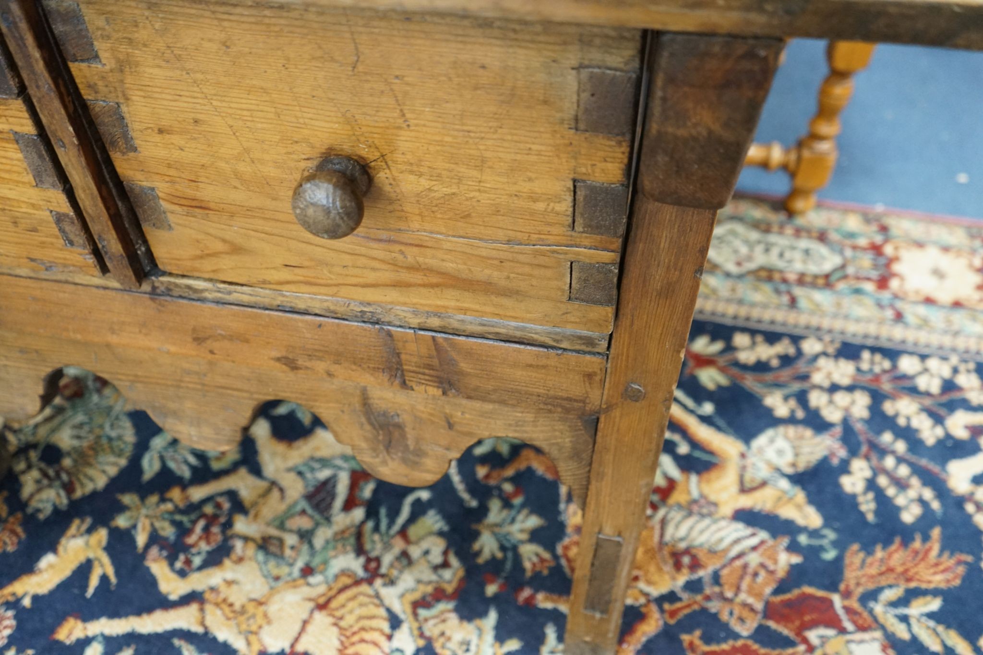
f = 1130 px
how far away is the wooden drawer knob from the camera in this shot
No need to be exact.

The wooden drawer knob sits 66 centimetres from the camera.

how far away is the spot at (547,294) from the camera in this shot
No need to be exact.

The spot at (547,294) sits 74 centimetres from the camera.

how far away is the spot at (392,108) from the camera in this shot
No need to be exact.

The spot at (392,108) sits 66 centimetres from the camera.

